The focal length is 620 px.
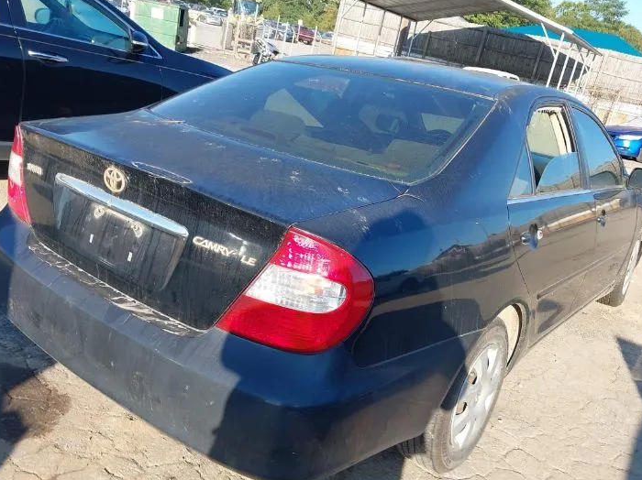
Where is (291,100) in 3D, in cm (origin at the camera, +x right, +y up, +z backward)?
(-14, 64, -282)

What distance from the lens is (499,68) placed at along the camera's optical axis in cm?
2836

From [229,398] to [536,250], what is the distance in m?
1.56

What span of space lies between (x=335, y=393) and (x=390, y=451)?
3.43 ft

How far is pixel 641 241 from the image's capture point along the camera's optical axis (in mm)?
5054

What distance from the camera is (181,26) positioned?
746 inches

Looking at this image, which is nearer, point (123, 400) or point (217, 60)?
point (123, 400)

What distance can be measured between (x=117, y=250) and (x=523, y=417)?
2.25 meters

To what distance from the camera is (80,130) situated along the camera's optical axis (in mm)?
2319

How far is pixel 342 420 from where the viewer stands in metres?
1.77

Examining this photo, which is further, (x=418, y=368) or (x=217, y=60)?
(x=217, y=60)

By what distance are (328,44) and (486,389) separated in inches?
1352

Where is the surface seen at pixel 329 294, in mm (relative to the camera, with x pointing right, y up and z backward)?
(25, -152, -1721)

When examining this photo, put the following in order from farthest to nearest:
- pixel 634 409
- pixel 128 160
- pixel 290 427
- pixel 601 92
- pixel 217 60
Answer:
pixel 601 92 → pixel 217 60 → pixel 634 409 → pixel 128 160 → pixel 290 427

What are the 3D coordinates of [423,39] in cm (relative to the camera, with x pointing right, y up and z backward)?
(505, 990, -3016)

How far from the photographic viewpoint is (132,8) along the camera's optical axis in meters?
19.4

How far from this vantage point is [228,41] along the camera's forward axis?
25.0 metres

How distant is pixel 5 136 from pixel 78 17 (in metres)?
1.14

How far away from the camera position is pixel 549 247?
280cm

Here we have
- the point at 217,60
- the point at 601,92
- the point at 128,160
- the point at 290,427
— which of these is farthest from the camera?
the point at 601,92

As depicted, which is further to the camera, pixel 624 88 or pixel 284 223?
pixel 624 88

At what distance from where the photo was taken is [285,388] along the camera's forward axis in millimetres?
1710

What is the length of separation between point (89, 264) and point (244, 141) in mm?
711
